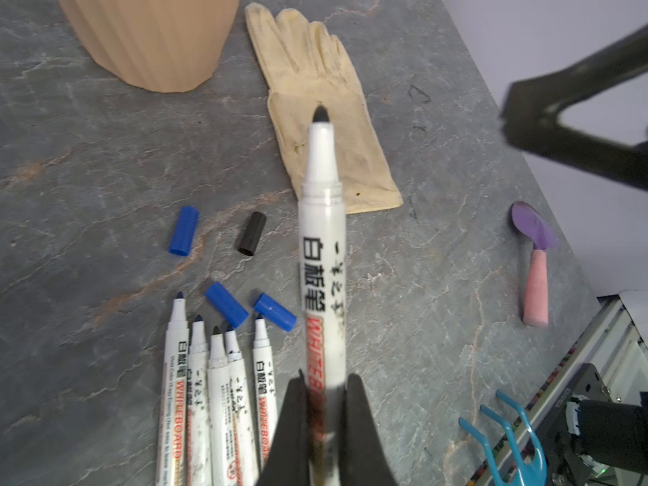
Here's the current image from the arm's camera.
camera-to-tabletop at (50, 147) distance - 19 cm.
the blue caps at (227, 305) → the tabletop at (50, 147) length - 16 cm.
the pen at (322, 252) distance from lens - 7 cm.
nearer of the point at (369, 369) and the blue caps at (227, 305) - The blue caps at (227, 305).
